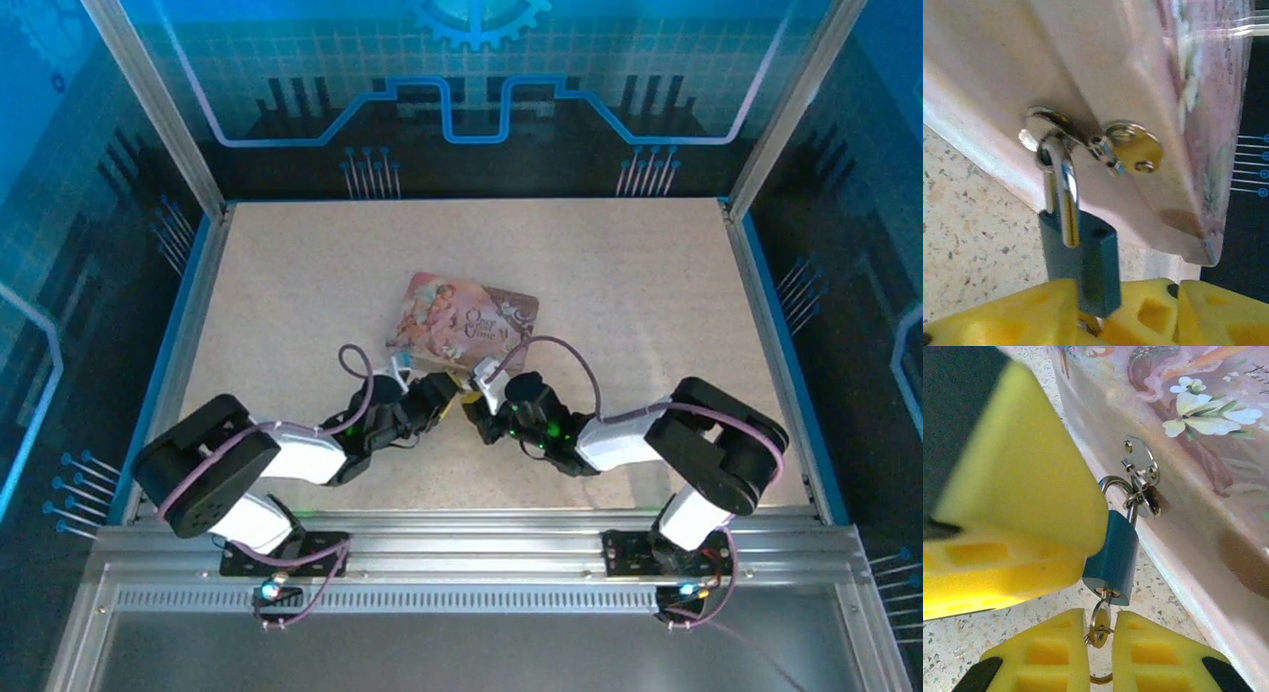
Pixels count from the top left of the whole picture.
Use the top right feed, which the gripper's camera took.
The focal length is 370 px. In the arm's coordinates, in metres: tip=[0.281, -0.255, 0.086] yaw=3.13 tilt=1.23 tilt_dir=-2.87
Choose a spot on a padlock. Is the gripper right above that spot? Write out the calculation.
Padlock: at (1082, 259)
Where the gripper would land: (1103, 293)
Error right in the image ≈ 0.000 m
Error up in the image ≈ 0.008 m
Image right, in the arm's axes = (cos(yaw), sin(yaw)) = (cos(3.13), sin(3.13)) = (-1.000, 0.012)
Image up, in the arm's axes = (-sin(yaw), cos(yaw)) = (-0.012, -1.000)
Move = error right × image right + error up × image up = 0.000 × (-1.000, 0.012) + 0.008 × (-0.012, -1.000) = (0.000, -0.008) m
Target = tip + move = (0.281, -0.255) + (0.000, -0.008) = (0.281, -0.263) m
Distance to move = √(0.000² + (-0.008)²) = 0.008 m
Lined up (within 0.02 m)? 0.008 < 0.02, so yes
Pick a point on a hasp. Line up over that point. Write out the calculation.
Hasp: at (1127, 149)
Where the gripper would land: (1103, 293)
Error right in the image ≈ 0.001 m
Error up in the image ≈ 0.038 m
Image right, in the arm's axes = (cos(yaw), sin(yaw)) = (cos(3.13), sin(3.13)) = (-1.000, 0.012)
Image up, in the arm's axes = (-sin(yaw), cos(yaw)) = (-0.012, -1.000)
Move = error right × image right + error up × image up = 0.001 × (-1.000, 0.012) + 0.038 × (-0.012, -1.000) = (-0.001, -0.038) m
Target = tip + move = (0.281, -0.255) + (-0.001, -0.038) = (0.280, -0.293) m
Distance to move = √((-0.001)² + (-0.038)²) = 0.038 m
Already lined up (within 0.02 m)? 0.038 ≥ 0.02, so no
